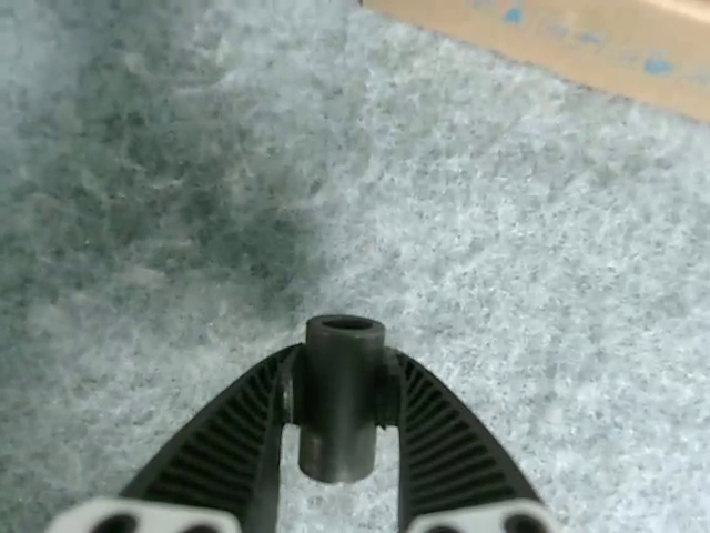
Compute the depth of the black sleeve at (338, 400) in camera coordinates. In inches, please.
Answer: 4.6 inches
Tell which is farther away: point (350, 456) or point (58, 189).
Answer: Point (58, 189)
need distance point (307, 229) to the black sleeve at (338, 400)
In inches, please.
Answer: 2.8 inches
